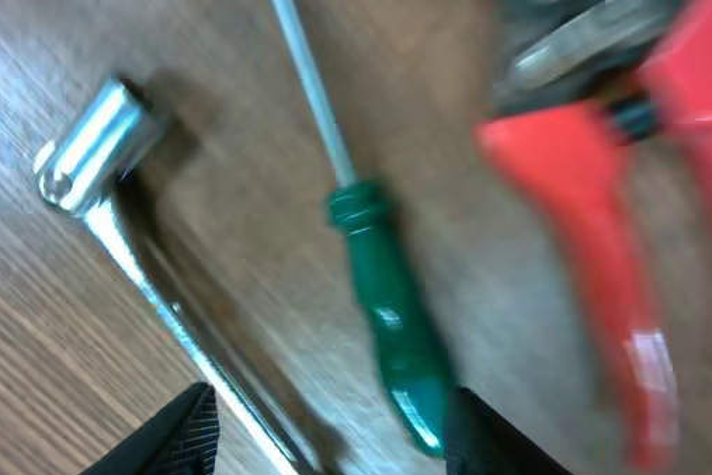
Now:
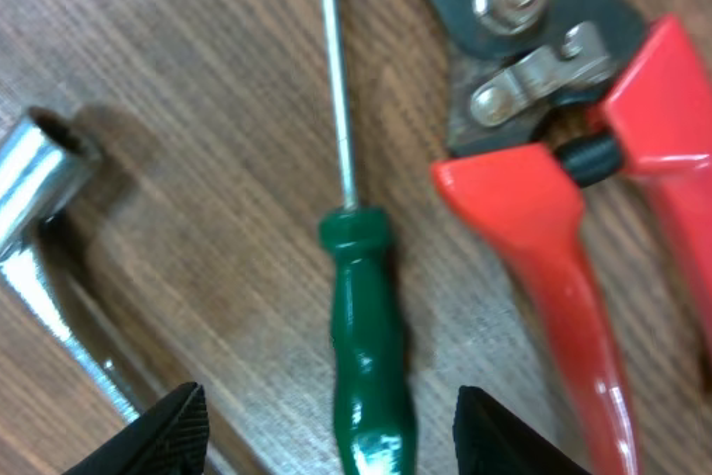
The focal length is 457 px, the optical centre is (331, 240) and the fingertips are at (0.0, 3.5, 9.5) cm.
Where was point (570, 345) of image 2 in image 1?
[603, 297]
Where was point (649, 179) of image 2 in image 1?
[687, 139]
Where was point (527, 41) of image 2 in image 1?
[567, 9]
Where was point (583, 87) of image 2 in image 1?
[621, 51]
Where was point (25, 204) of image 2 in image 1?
[105, 159]
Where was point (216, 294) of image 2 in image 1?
[271, 247]
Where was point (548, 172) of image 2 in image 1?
[585, 132]
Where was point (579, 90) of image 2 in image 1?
[617, 54]
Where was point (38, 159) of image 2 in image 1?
[118, 118]
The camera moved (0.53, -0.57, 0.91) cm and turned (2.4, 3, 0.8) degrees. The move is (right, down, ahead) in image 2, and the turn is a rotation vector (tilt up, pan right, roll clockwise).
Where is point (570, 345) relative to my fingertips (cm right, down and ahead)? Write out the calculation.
Same point in image 1: (603, 297)
Lens distortion: small
Without the rotation = (603, 297) rotated by (-2.4, -3, -0.8) degrees = (574, 311)
Parallax in y = 311 − 345 = -34 px
Pixels from centre = 311 − 240 = 71 px
Depth = (focal length × move down − pixels from centre × move ahead) ÷ parallax = (457 × (-0.57) − 71 × 0.91) ÷ (-34) = (-260.49 − 64.61) ÷ (-34) = -325.1 ÷ (-34) = 9.6 cm
Right of the camera = (x − centre x) × depth ÷ focal length = (570 − 331) × 9.6 ÷ 457 = 5.0 cm
Down from the camera = (y − centre y) × depth ÷ focal length = (345 − 240) × 9.6 ÷ 457 = 2.2 cm
From the fingertips = (right, down, depth) − fingertips = (5.0, 2.2, 9.6) − (0.0, 3.5, 9.5) = (5.0, -1.3, 0.1) cm
If I closed now, would that point be between the fingertips? no
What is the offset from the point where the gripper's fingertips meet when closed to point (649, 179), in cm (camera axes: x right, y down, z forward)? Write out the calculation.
Same point in image 1: (687, 139)
Lens distortion: small
Without the rotation = (687, 139) rotated by (-2.4, -3, -0.8) degrees = (646, 158)
Parallax in y = 158 − 179 = -21 px
Pixels from centre = 158 − 240 = -82 px
Depth = (focal length × move down − pixels from centre × move ahead) ÷ parallax = (457 × (-0.57) − (-82) × 0.91) ÷ (-21) = (-260.49 − (-74.62)) ÷ (-21) = -185.87 ÷ (-21) = 8.9 cm
Right of the camera = (x − centre x) × depth ÷ focal length = (649 − 331) × 8.9 ÷ 457 = 6.2 cm
Down from the camera = (y − centre y) × depth ÷ focal length = (179 − 240) × 8.9 ÷ 457 = -1.2 cm
From the fingertips = (right, down, depth) − fingertips = (6.2, -1.2, 8.9) − (0.0, 3.5, 9.5) = (6.2, -4.7, -0.6) cm
If I closed now, would that point be between the fingertips? no
